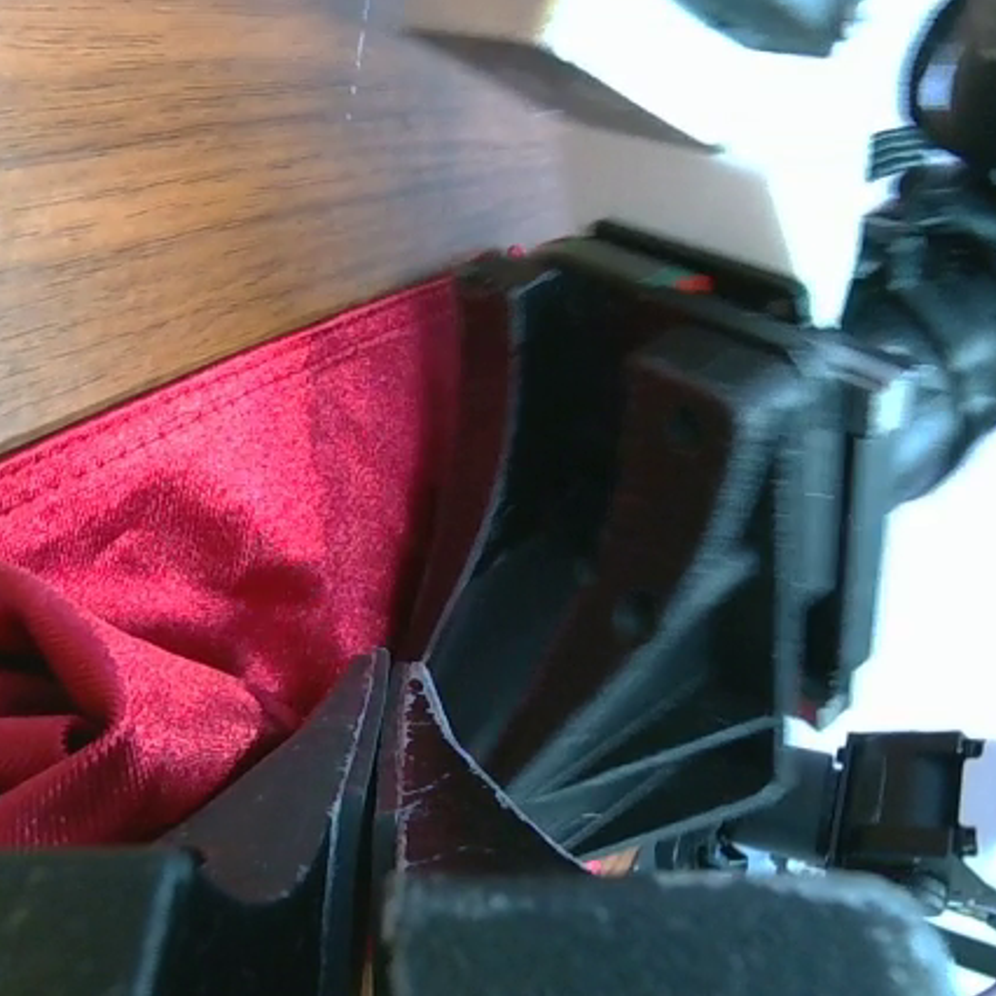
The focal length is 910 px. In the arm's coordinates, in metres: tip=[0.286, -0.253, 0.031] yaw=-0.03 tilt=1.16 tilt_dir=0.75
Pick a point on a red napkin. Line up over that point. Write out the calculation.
Red napkin: pixel (66, 641)
Going straight down, the gripper lands at: (265, 657)
Offset right in the image ≈ -0.051 m
Offset up in the image ≈ 0.016 m
Image right, in the arm's axes = (cos(yaw), sin(yaw)) = (cos(-0.03), sin(-0.03)) = (1.000, -0.030)
Image up, in the arm's axes = (-sin(yaw), cos(yaw)) = (0.030, 1.000)
Move = offset right * image right + offset up * image up = -0.051 * (1.000, -0.030) + 0.016 * (0.030, 1.000) = (-0.051, 0.018) m
New position = tip + move = (0.286, -0.253) + (-0.051, 0.018) = (0.235, -0.235) m
Distance to move = sqrt((-0.051)^2 + 0.018^2) = 0.054 m
Lined up to begin with (within 0.02 m)? 0.054 >= 0.02, so no
